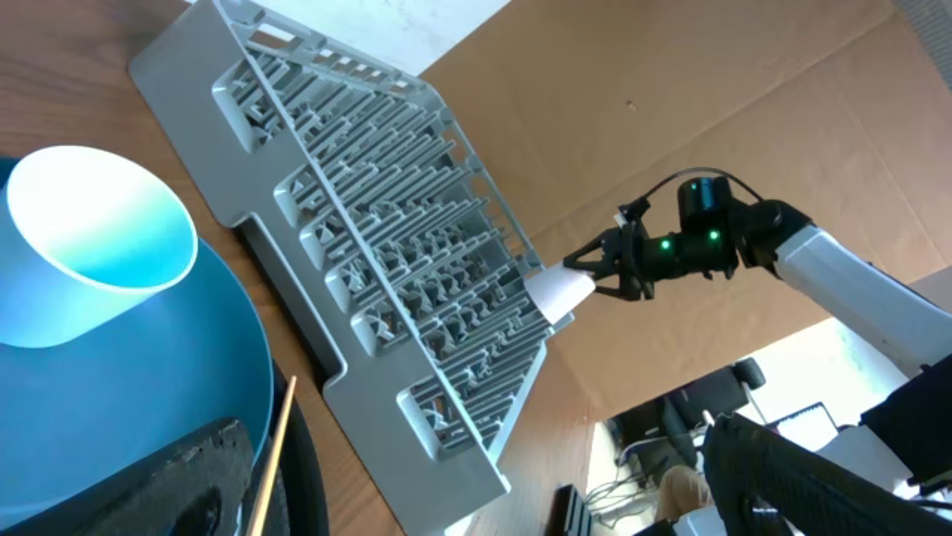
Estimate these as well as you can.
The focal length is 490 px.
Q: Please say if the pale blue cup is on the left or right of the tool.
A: Left.
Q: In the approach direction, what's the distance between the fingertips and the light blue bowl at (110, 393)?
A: 13.2 centimetres.
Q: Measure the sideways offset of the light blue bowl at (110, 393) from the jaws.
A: 20.0 centimetres to the left.
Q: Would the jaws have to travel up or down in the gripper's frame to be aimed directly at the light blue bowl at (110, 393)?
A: Down.
